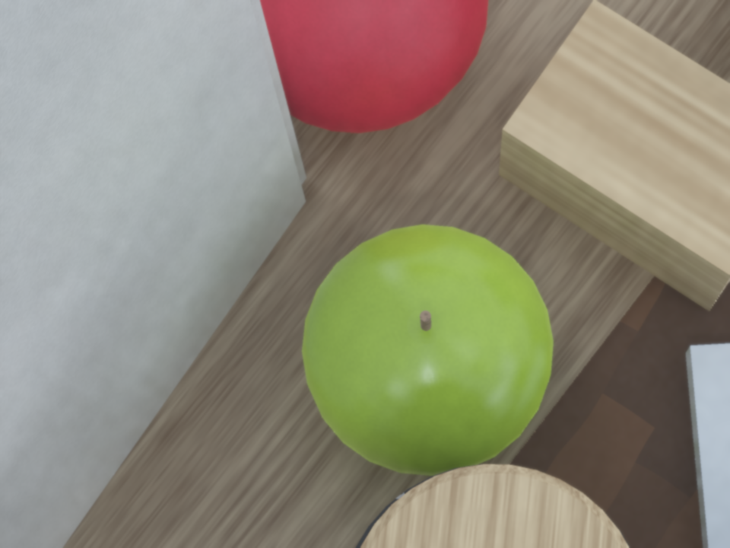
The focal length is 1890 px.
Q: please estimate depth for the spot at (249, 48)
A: 37.4 cm
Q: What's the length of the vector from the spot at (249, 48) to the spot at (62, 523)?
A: 14.5 cm
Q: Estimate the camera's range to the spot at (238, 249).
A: 45.8 cm
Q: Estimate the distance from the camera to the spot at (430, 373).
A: 42.6 cm
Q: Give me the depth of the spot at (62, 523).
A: 46.0 cm
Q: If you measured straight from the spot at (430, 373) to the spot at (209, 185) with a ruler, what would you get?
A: 6.7 cm
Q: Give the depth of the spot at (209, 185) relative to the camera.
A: 40.4 cm
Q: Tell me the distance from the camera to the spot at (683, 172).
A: 45.0 cm
